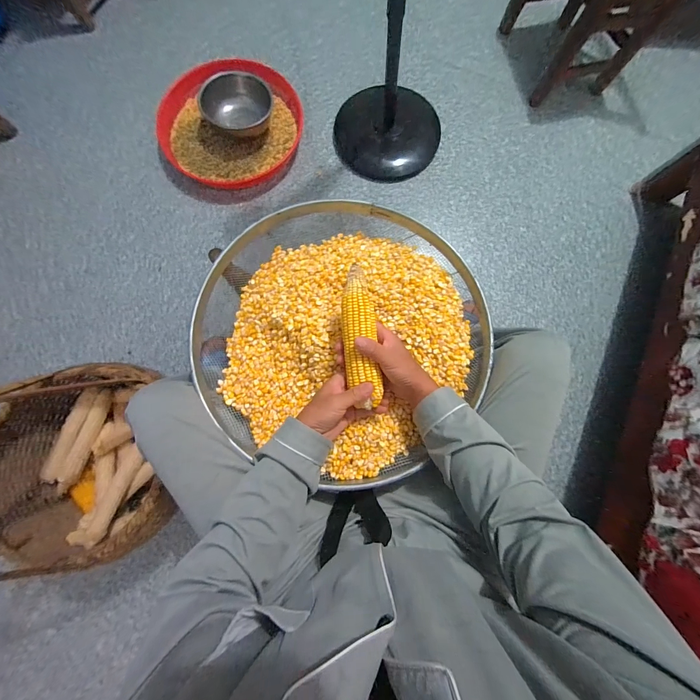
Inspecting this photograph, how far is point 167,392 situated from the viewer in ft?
1.443

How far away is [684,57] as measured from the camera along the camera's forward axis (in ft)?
3.765

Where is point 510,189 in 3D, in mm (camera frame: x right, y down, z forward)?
(538, -538, 1019)

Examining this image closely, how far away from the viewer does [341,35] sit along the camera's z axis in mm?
1098

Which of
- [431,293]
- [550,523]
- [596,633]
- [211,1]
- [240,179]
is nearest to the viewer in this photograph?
[596,633]

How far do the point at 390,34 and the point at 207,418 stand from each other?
981 mm

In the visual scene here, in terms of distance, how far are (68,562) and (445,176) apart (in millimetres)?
1347

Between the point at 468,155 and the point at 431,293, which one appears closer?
the point at 431,293

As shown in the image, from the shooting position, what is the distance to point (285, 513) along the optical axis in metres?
0.399

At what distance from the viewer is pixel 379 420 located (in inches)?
19.79

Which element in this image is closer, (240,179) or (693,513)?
(693,513)

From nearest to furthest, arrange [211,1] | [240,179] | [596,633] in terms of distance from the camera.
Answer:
[596,633] < [240,179] < [211,1]

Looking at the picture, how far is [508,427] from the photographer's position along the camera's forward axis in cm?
44.5

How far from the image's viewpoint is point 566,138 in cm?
105.0

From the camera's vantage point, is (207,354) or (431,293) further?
(207,354)

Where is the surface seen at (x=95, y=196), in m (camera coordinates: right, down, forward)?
(-0.849, -0.512, 1.011)

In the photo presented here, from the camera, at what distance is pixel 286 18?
44.77 inches

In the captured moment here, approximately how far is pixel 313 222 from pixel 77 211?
789 millimetres

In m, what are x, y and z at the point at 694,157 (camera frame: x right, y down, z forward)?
(0.983, -0.548, 0.865)

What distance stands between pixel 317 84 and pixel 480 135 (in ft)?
1.986

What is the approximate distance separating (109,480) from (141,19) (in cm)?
162.8

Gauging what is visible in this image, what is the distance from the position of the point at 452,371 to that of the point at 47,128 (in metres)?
1.565

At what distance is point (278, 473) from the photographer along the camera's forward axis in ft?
1.315
